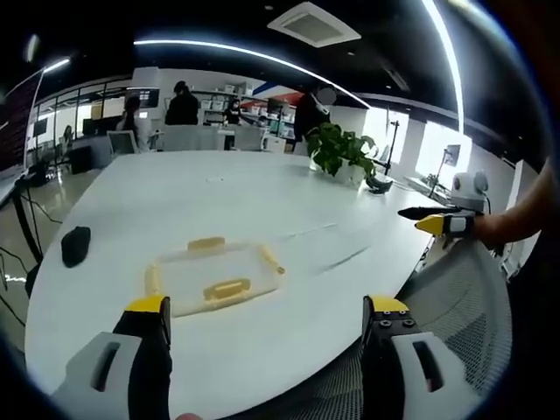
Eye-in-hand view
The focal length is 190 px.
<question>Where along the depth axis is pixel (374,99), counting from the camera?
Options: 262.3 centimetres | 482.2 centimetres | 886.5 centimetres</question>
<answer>482.2 centimetres</answer>
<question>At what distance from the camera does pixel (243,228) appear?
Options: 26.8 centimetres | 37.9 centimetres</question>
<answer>37.9 centimetres</answer>
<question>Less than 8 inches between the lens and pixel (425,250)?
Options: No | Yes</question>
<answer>No</answer>
